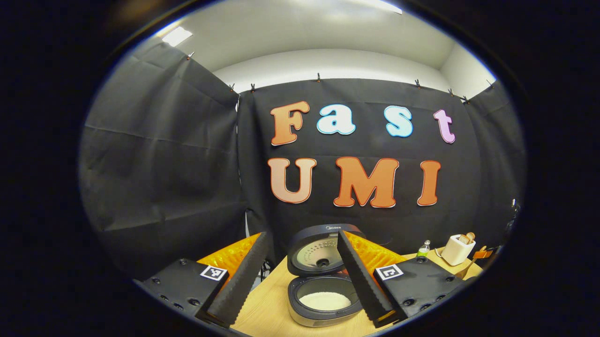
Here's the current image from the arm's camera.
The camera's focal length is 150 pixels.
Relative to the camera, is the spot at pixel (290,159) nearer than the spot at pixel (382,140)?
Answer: No
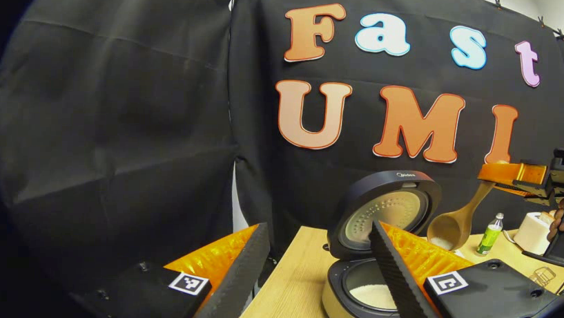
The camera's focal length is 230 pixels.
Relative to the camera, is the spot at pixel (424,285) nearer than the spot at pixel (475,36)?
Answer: Yes
